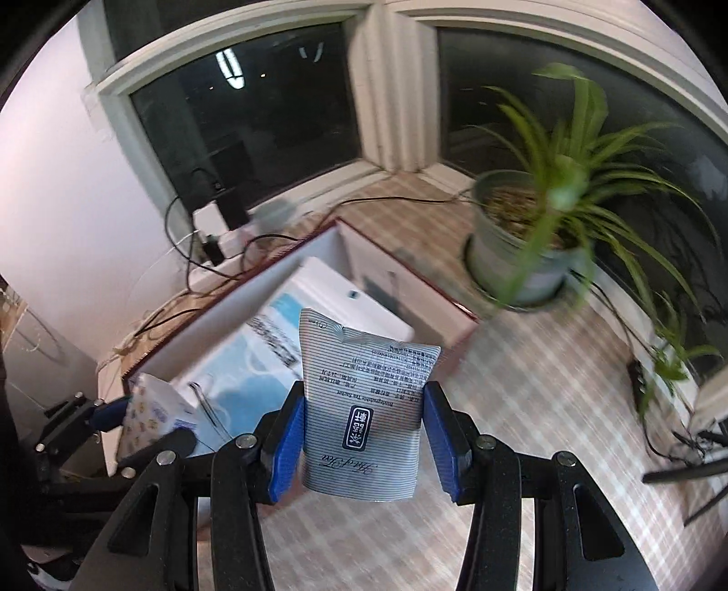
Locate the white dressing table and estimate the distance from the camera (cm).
Not visible.
Where in the image can you see a striped tea sachet?
column 364, row 409
What's the range from the camera to the surface at column 329, row 490, in cm?
10.3 cm.
depth from camera for the surface at column 524, row 154
In cm, please.
31.8 cm.
